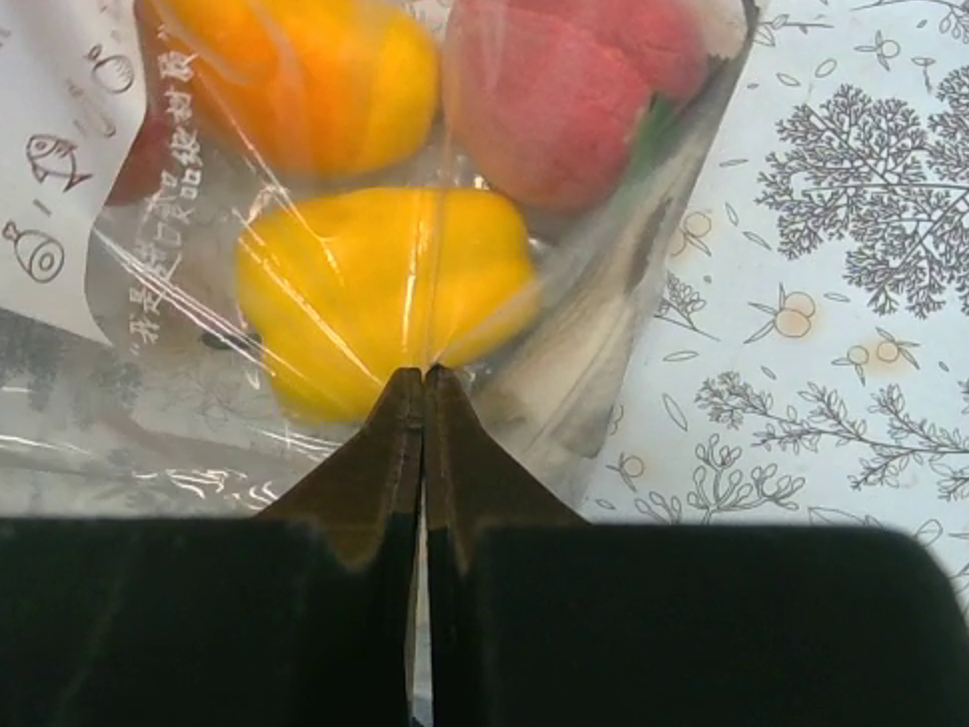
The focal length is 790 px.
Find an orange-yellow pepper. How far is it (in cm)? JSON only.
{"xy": [314, 72], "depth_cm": 21.4}
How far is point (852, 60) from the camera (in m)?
0.25
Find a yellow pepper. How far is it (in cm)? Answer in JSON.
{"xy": [372, 282], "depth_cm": 20.0}
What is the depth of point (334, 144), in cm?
21.7
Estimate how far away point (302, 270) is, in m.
0.20
